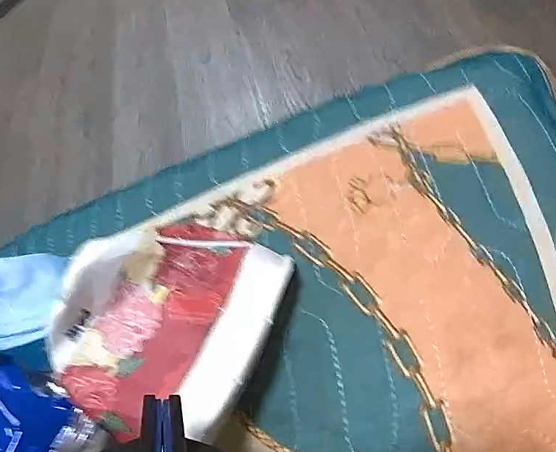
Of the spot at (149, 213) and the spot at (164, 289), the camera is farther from the spot at (149, 213).
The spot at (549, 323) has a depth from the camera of 13.5 centimeters.
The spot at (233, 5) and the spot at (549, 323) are 70.0 centimeters apart.
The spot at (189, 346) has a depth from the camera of 15.4 centimeters.
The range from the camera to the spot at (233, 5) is 69.0 centimeters.
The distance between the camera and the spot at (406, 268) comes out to 16.5 centimeters.
